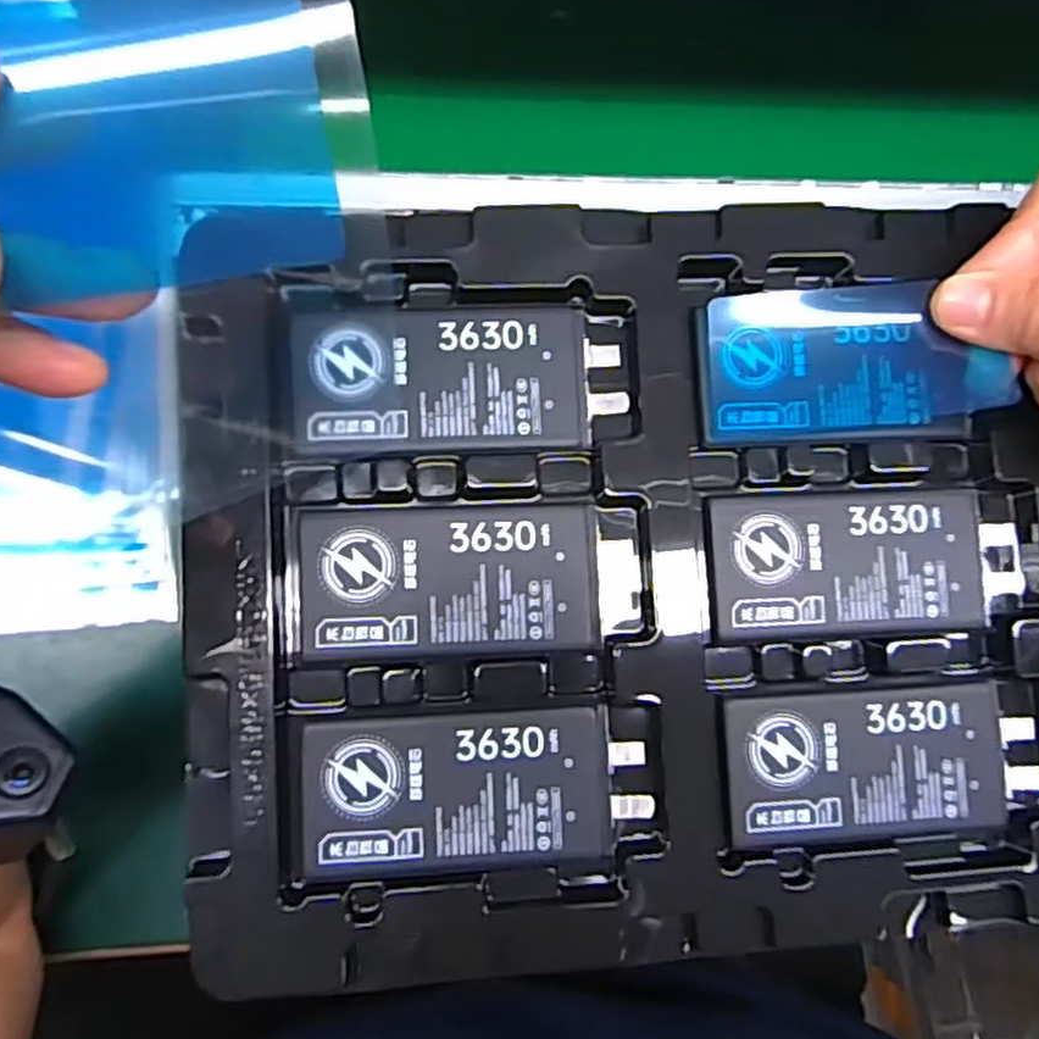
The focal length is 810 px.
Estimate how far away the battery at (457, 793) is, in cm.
22.7
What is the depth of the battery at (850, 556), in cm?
24.5
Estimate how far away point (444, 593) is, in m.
0.23
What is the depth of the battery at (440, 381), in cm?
23.7
